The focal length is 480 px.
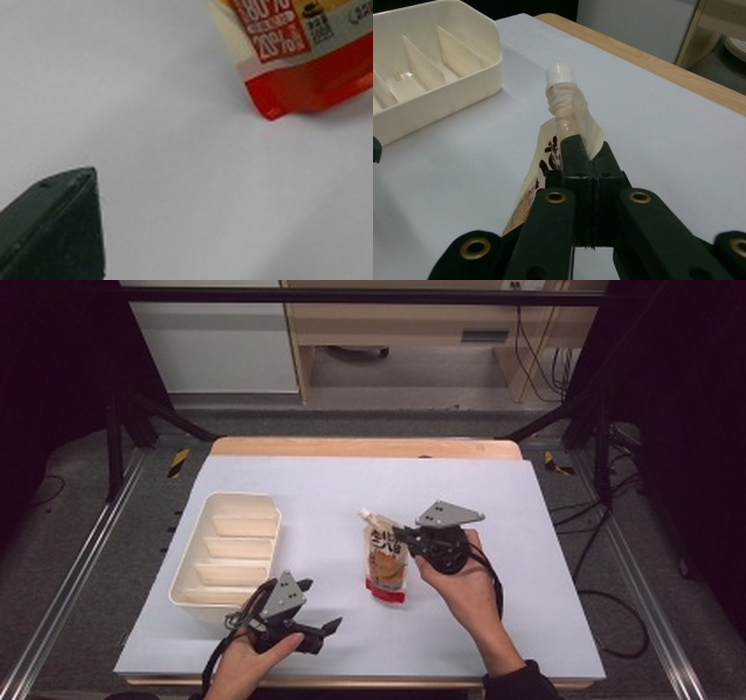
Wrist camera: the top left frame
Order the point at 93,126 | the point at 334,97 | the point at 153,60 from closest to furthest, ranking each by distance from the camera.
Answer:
the point at 334,97 → the point at 93,126 → the point at 153,60

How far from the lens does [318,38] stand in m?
0.17

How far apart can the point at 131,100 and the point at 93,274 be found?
5.27 inches

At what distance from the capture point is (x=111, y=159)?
0.20m

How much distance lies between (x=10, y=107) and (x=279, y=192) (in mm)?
128

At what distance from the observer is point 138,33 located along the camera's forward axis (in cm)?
25.3

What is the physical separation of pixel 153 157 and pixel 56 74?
7.3cm

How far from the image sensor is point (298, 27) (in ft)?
0.57

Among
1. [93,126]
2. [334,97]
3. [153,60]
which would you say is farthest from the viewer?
[153,60]

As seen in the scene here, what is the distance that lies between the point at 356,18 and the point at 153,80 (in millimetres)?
98

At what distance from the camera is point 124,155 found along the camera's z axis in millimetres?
200

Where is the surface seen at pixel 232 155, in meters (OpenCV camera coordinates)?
(0.019, 0.006, 0.194)

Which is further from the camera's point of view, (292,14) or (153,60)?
(153,60)

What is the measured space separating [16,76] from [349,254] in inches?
6.82

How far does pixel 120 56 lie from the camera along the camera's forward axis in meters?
0.24

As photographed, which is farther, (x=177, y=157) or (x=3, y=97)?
(x=3, y=97)

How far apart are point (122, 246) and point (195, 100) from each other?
2.98 inches

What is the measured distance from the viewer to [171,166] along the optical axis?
19.4cm

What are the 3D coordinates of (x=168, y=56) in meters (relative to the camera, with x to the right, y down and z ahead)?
(-0.008, -0.041, 0.238)

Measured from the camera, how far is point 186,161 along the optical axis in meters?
0.19

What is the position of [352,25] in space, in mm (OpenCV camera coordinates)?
(60, -42, 171)

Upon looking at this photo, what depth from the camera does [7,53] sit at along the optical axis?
0.826 ft

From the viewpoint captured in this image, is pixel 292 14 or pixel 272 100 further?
pixel 272 100
